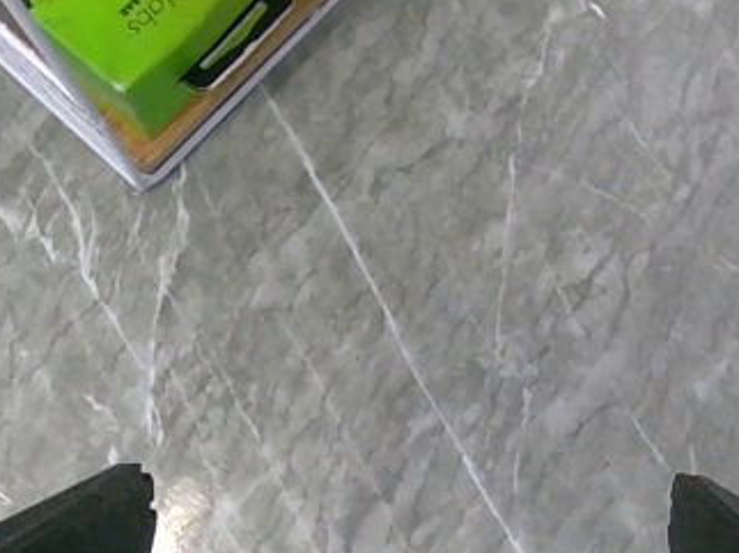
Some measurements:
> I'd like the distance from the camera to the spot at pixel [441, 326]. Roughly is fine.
Estimated at 398 mm.
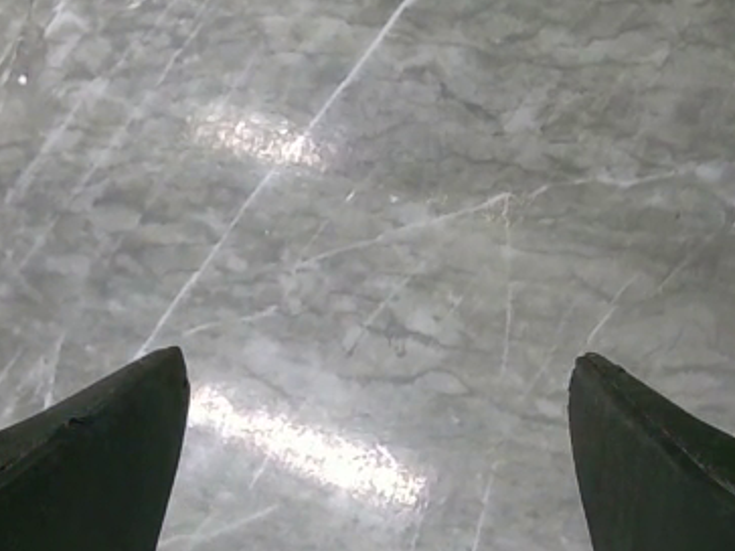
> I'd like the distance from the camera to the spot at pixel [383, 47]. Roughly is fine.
Estimated at 326 mm.
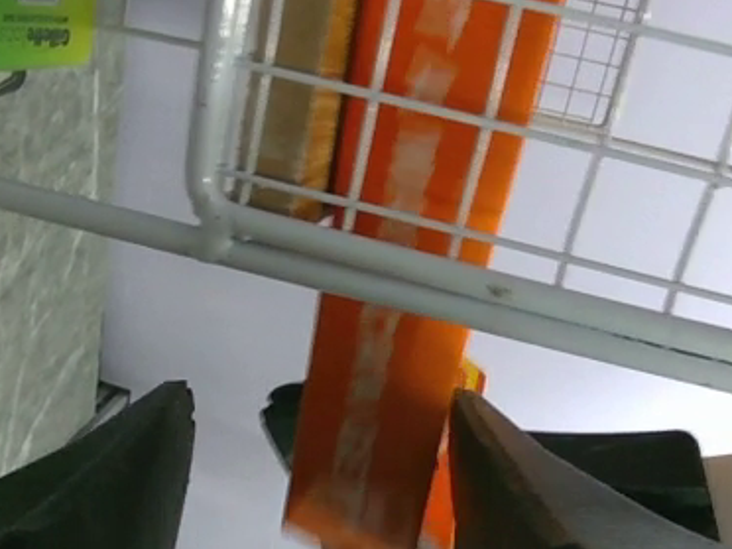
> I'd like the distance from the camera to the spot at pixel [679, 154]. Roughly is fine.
Estimated at 559 mm.
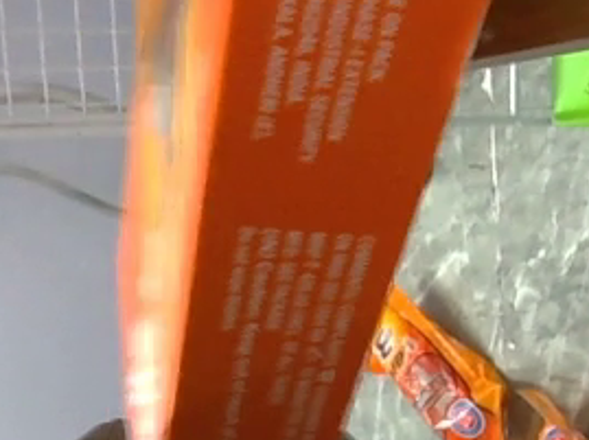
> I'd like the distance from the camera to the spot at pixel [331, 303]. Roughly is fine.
Estimated at 96 mm.
